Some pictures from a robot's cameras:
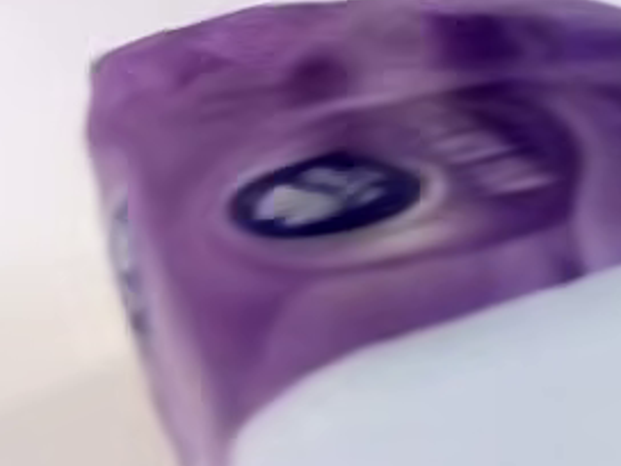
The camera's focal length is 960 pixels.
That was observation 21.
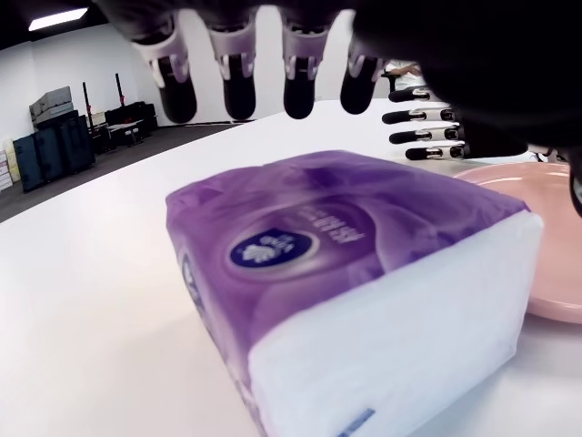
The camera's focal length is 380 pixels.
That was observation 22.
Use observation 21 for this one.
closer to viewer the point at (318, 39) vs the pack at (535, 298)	the pack at (535, 298)
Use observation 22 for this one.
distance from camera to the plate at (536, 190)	24 centimetres
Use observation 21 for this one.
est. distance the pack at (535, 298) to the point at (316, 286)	2 centimetres
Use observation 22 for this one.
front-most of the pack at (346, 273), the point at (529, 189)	the pack at (346, 273)
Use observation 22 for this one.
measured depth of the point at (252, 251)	9 centimetres
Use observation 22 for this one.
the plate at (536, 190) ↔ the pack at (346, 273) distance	25 centimetres
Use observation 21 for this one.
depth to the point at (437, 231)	9 centimetres
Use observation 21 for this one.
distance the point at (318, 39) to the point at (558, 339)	8 centimetres
